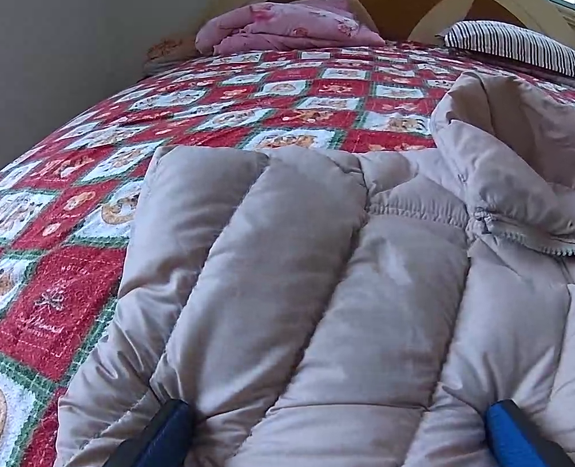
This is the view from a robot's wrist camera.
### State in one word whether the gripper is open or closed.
Open

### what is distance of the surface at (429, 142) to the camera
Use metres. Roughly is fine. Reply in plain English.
The surface at (429, 142) appears at a camera distance of 0.30m.

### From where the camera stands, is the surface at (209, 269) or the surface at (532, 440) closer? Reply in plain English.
In this photo, of the surface at (209, 269) and the surface at (532, 440), the one closer to the camera is the surface at (532, 440).

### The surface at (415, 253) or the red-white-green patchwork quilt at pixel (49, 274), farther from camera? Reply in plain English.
As for the surface at (415, 253) and the red-white-green patchwork quilt at pixel (49, 274), the farther away is the red-white-green patchwork quilt at pixel (49, 274).

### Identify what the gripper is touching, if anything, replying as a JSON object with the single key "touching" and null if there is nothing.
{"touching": "beige quilted puffer jacket"}

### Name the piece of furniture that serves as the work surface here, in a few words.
A bed

